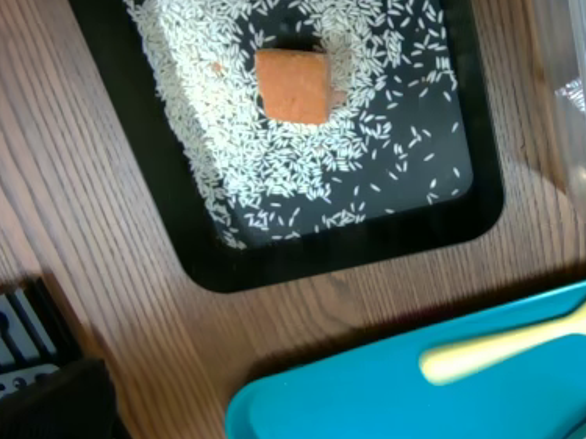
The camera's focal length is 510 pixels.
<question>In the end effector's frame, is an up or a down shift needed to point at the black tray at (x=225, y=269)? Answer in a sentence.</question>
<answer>In the gripper frame, pointing straight at the black tray at (x=225, y=269) requires the gripper to move down.</answer>
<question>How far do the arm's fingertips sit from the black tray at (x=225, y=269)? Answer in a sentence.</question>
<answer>The separation between the fingertips and the black tray at (x=225, y=269) measures 234 millimeters.</answer>
